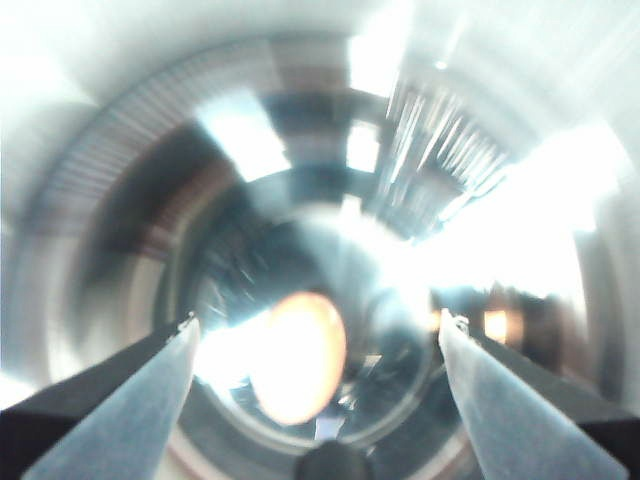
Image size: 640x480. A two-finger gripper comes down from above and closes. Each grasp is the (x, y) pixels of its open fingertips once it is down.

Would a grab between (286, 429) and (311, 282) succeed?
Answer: Yes

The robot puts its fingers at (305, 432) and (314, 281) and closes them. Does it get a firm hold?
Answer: Yes

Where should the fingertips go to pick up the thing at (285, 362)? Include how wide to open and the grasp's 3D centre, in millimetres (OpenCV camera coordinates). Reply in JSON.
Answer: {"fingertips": [[295, 280], [297, 433]], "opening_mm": 88, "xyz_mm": [-19, 69, 266]}

